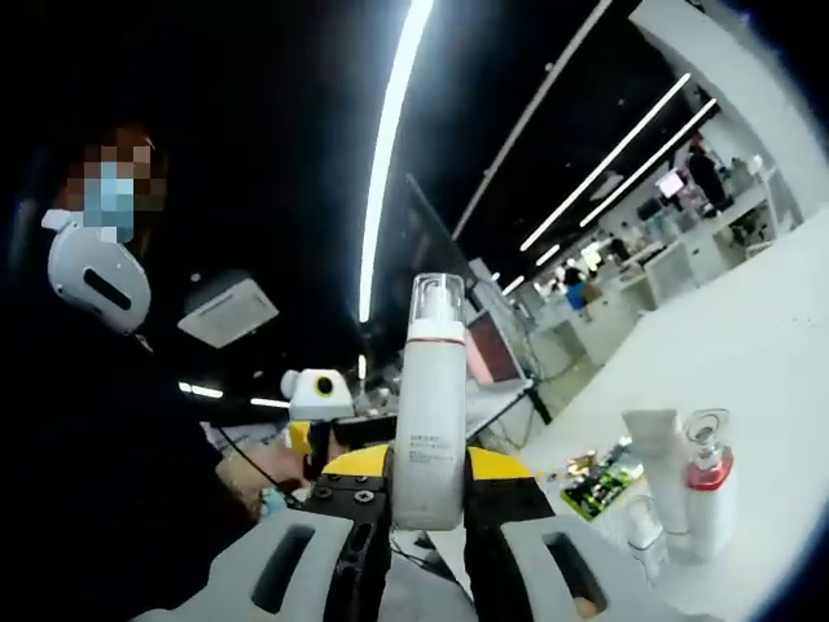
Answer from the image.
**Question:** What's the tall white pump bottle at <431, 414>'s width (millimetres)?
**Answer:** Somewhere near 27 mm.

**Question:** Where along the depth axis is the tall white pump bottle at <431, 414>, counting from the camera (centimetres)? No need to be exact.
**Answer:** Roughly 10 cm.

